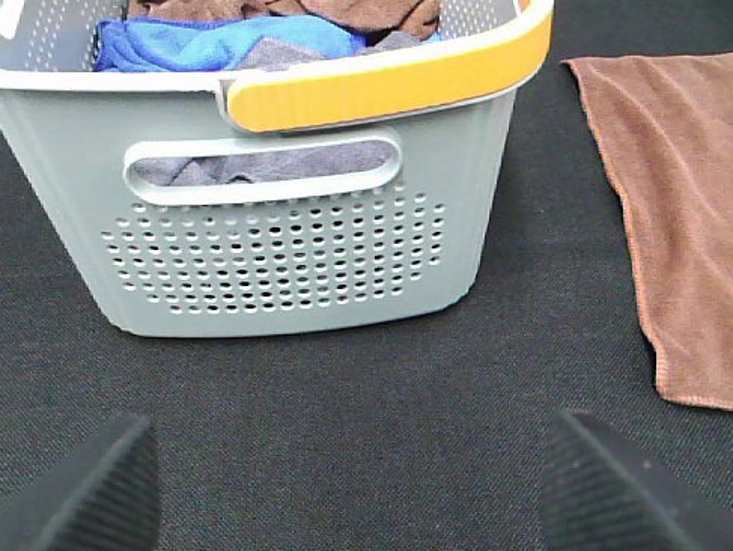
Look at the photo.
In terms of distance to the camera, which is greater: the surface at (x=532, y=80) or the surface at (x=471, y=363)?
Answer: the surface at (x=532, y=80)
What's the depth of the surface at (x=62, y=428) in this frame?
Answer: 0.402 m
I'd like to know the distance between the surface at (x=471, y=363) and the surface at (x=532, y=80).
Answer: 0.278 m
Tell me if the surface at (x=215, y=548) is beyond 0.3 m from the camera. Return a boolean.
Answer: true
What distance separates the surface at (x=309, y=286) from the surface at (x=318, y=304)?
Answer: 0.017 m
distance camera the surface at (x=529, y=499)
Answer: 0.375 m
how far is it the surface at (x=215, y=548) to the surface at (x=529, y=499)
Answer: 0.156 m
